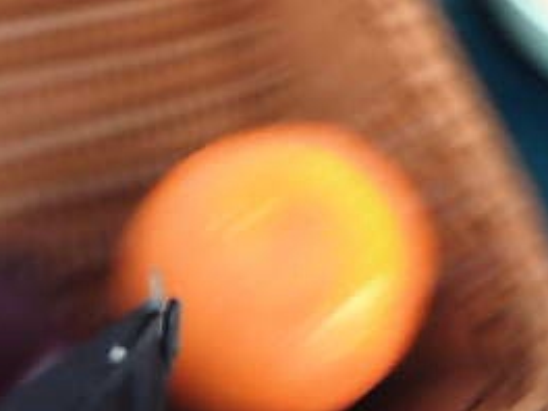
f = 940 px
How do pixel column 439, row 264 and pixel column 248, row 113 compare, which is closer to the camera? Pixel column 439, row 264
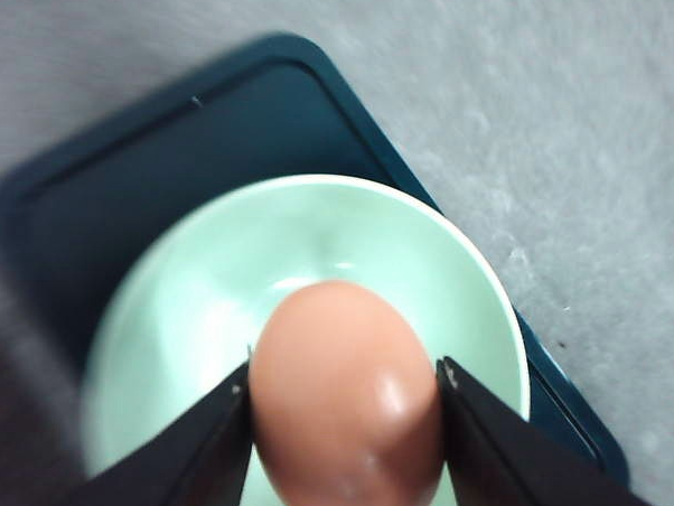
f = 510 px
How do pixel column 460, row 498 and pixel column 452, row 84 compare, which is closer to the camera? Pixel column 460, row 498
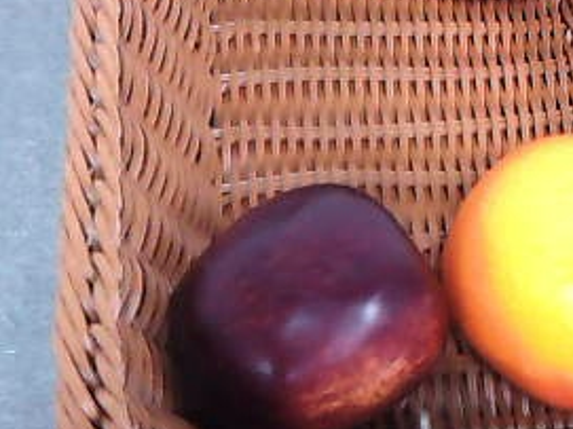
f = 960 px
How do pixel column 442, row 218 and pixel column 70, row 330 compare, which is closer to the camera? Pixel column 70, row 330
